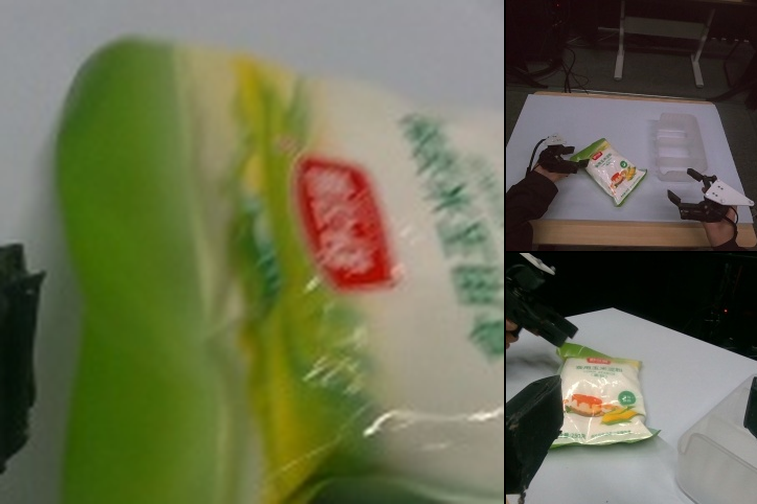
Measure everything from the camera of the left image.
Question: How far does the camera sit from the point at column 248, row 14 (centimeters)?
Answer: Estimated at 25.0 centimeters.

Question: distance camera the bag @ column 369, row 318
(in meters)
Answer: Roughly 0.136 meters.

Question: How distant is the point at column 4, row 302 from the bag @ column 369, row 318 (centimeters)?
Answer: Just about 7.1 centimeters.

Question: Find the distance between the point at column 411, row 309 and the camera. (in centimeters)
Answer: 14.0 centimeters, roughly.

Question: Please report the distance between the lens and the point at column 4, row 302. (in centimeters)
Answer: Close to 8.7 centimeters.

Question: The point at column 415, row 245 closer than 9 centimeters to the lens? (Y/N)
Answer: N.

